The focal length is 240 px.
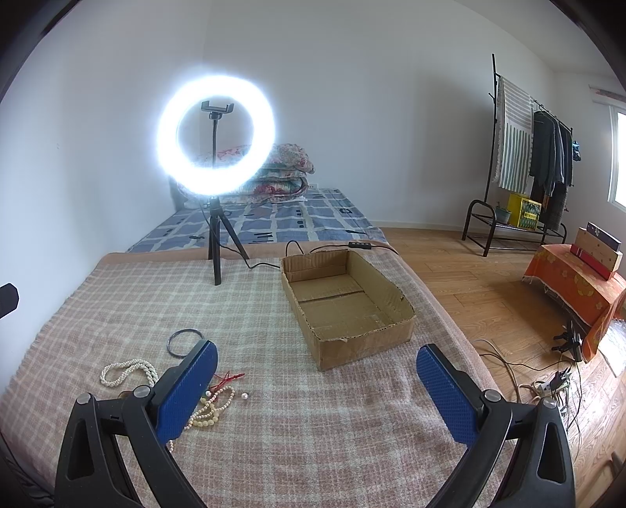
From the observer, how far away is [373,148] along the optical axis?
5.220 feet

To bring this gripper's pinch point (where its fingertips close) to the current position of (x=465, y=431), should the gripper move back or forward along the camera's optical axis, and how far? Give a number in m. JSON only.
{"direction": "back", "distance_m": 0.074}

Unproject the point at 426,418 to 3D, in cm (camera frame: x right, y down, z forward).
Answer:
(14.6, 19.2, 24.7)

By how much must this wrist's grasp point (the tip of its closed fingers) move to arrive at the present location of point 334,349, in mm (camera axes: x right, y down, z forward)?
(25, 67, 179)

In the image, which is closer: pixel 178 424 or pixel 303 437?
pixel 178 424

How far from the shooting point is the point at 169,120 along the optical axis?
0.37 metres

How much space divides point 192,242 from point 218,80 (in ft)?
1.82

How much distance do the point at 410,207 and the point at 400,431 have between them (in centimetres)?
189.8

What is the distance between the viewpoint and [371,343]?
0.32 meters

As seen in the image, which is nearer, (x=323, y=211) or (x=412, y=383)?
(x=412, y=383)

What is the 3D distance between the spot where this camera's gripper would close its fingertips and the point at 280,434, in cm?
19.8

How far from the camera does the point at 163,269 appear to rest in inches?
22.43

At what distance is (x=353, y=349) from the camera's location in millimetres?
318

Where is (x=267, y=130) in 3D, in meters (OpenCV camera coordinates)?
(-0.096, -0.288, 0.422)

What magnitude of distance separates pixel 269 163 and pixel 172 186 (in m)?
0.57

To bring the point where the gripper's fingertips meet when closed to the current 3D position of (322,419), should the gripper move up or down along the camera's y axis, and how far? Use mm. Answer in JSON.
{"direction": "down", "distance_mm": 147}

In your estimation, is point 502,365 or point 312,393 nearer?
point 312,393

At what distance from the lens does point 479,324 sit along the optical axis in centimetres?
86.7

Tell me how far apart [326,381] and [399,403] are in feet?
0.35

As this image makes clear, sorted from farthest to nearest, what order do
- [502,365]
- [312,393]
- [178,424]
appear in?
[502,365] > [312,393] > [178,424]

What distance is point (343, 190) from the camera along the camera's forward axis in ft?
5.73

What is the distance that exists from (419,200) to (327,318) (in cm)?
176.7

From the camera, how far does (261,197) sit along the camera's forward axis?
1.24 meters

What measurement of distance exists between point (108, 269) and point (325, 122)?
158.1 cm

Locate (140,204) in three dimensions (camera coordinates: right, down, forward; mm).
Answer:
(-765, -298, 827)

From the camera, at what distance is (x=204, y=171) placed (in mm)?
462

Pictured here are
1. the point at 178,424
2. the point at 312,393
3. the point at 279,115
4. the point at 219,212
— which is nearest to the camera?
the point at 178,424
